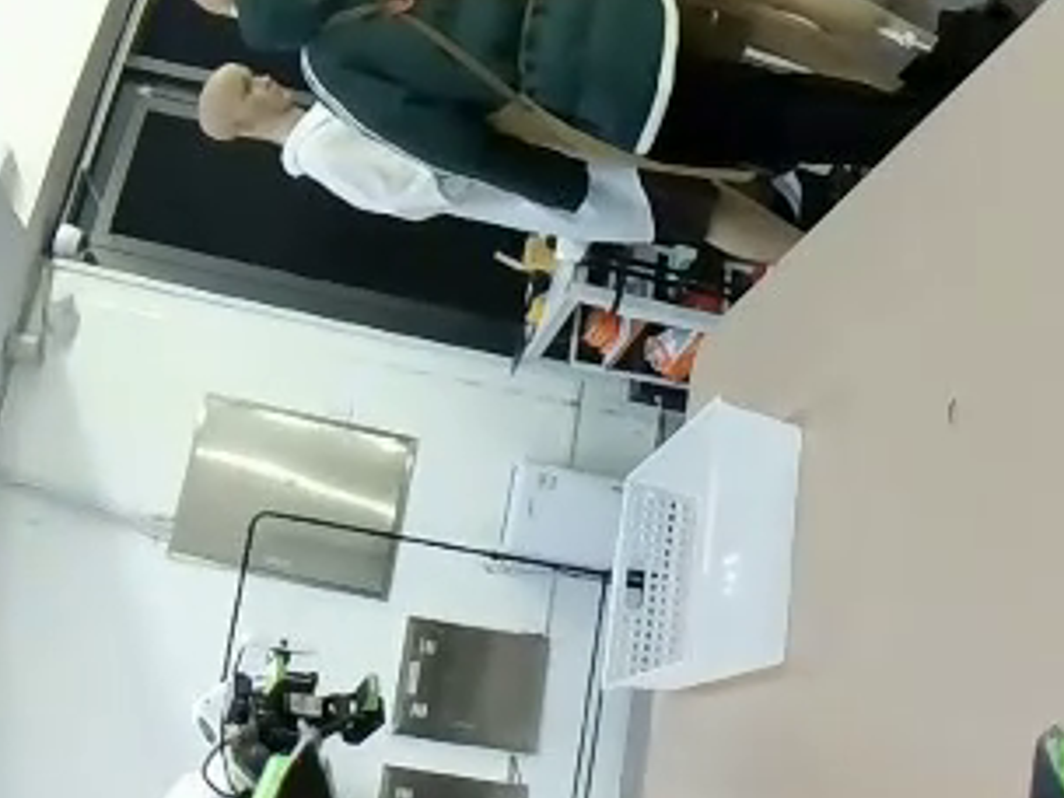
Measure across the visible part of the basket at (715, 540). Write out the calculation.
Physical size ≈ 25.2 cm
Opposite edges: (693, 687), (715, 405)
Size in pixels = √((715 − 693)² + (687 − 405)²) = 283 px
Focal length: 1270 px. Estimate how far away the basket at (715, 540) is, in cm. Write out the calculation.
Distance = focal length × physical size / size in pixels = 1270 × 25.2 / 283 = 113.1 cm
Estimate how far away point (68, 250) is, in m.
4.17
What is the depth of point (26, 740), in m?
3.71
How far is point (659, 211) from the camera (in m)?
2.70
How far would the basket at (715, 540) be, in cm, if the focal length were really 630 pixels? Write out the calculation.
Distance = focal length × physical size / size in pixels = 630 × 25.2 / 283 = 56.1 cm
